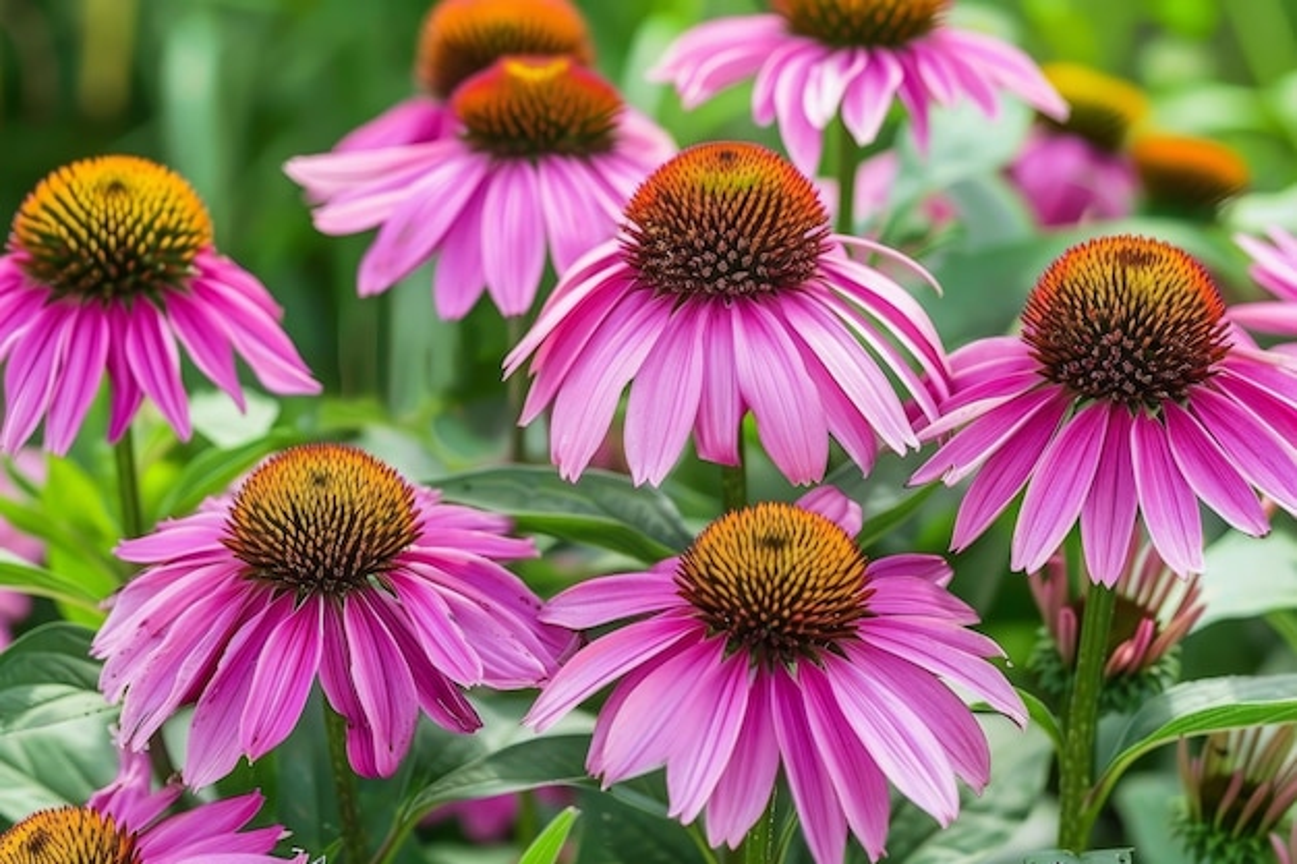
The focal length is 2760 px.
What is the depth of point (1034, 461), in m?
0.453
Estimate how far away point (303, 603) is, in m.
0.455
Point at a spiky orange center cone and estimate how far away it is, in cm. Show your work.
Location: (726, 224)
Edge pixels: (626, 231), (827, 218)
Apparent size = sqrt((827 - 626)^2 + (231 - 218)^2) = 201 px
Actual size ≈ 3.5 cm
Depth = focal length * actual size / apparent size = 2760 * 3.5 / 201 = 48.1 cm
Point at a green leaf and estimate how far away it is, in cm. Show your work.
Location: (579, 508)
Edge pixels: (436, 481), (690, 533)
Apparent size = sqrt((690 - 436)^2 + (533 - 481)^2) = 259 px
Actual size ≈ 4.7 cm
Depth = focal length * actual size / apparent size = 2760 * 4.7 / 259 = 50.1 cm
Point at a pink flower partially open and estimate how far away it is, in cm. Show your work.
Location: (318, 614)
Edge pixels: (94, 643), (525, 589)
Apparent size = sqrt((525 - 94)^2 + (643 - 589)^2) = 434 px
Actual size ≈ 7.1 cm
Depth = focal length * actual size / apparent size = 2760 * 7.1 / 434 = 45.2 cm
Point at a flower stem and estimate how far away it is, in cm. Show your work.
Location: (1084, 722)
Edge pixels: (1070, 848), (1099, 585)
Apparent size = sqrt((1099 - 1070)^2 + (848 - 585)^2) = 265 px
Actual size ≈ 4.5 cm
Depth = focal length * actual size / apparent size = 2760 * 4.5 / 265 = 46.9 cm
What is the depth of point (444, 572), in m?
0.465
